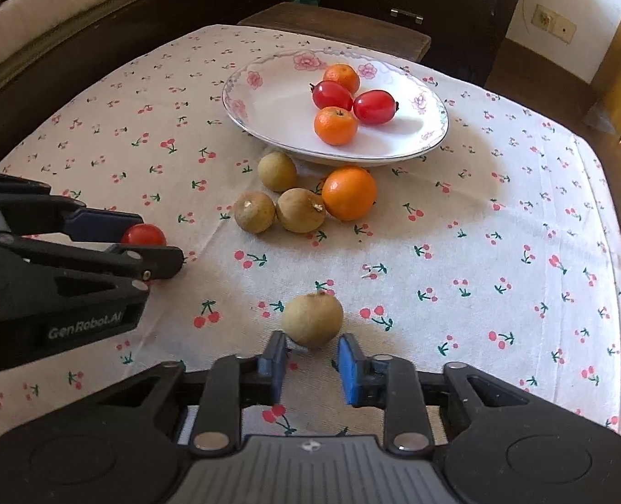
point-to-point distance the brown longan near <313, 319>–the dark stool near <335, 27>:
0.468 m
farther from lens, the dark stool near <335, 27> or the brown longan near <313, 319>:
the dark stool
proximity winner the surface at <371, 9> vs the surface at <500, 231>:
the surface at <500, 231>
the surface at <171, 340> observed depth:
0.167 m
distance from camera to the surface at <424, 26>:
0.757 m
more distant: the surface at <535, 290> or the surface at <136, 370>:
the surface at <535, 290>
